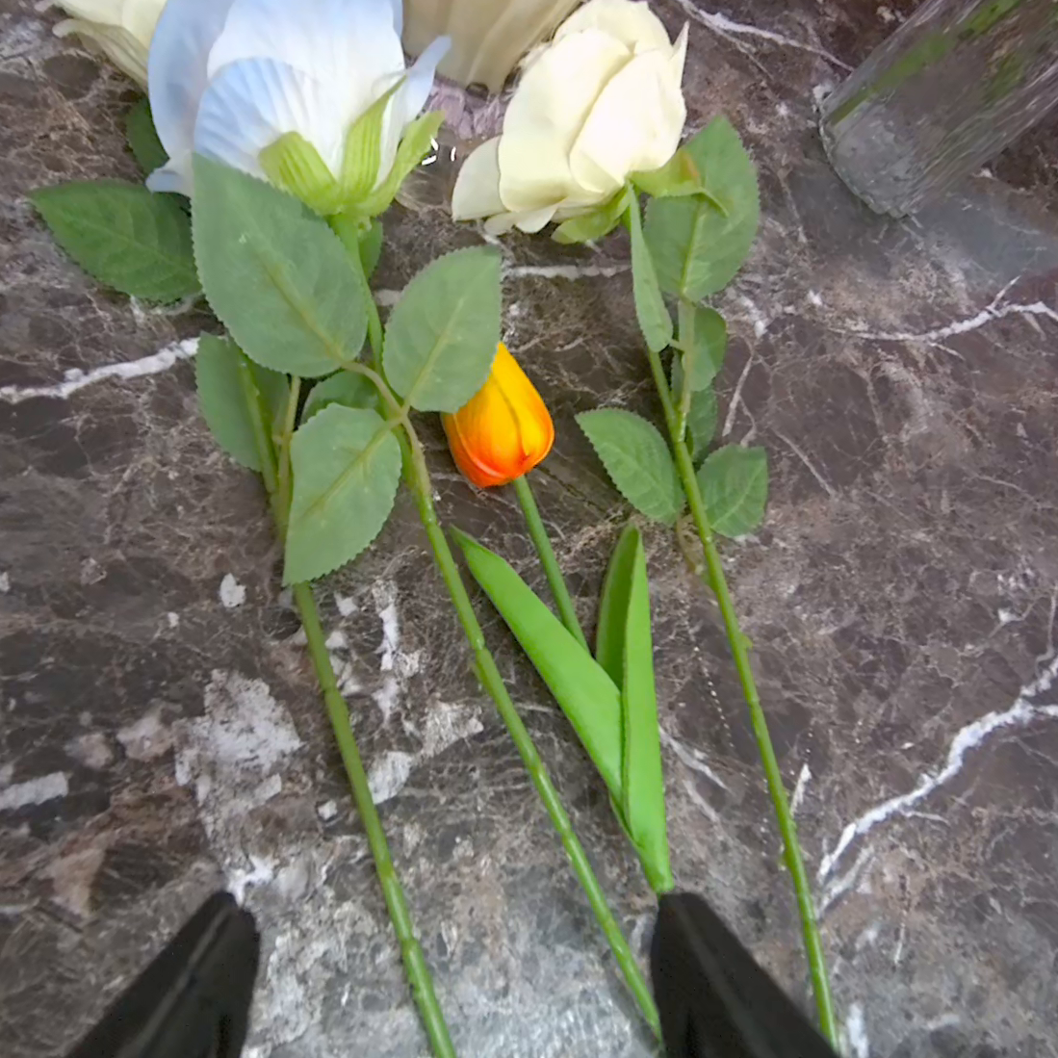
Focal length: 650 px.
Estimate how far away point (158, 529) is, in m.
0.191
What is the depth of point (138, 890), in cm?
16.8
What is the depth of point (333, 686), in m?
0.187
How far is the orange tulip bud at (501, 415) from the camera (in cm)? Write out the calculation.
Physical size: about 3.2 cm
Endpoints: (451, 450), (536, 392)
Size in the image = sqrt((536 - 451)^2 + (450 - 392)^2) = 103 px
Distance = focal length * physical size / size in the image = 650 * 3.2 / 103 = 20.2 cm
